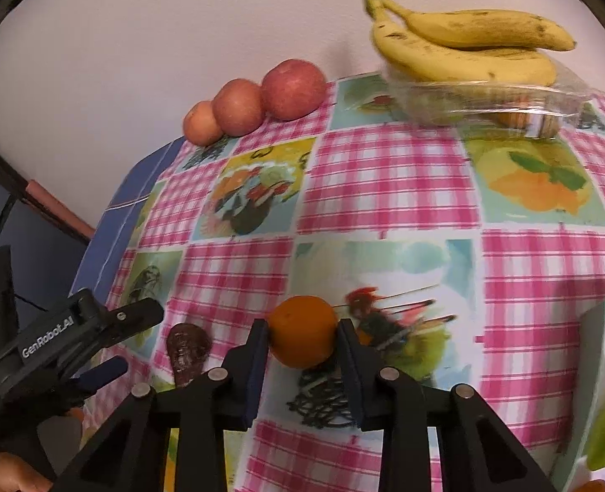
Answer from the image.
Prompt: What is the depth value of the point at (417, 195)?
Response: 0.15 metres.

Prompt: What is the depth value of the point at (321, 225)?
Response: 0.18 metres.

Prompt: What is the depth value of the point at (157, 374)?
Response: 0.18 metres.

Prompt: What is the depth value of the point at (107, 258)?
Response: 0.35 metres.

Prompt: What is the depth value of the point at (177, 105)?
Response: 0.39 metres.

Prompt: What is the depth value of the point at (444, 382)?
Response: 0.10 metres.

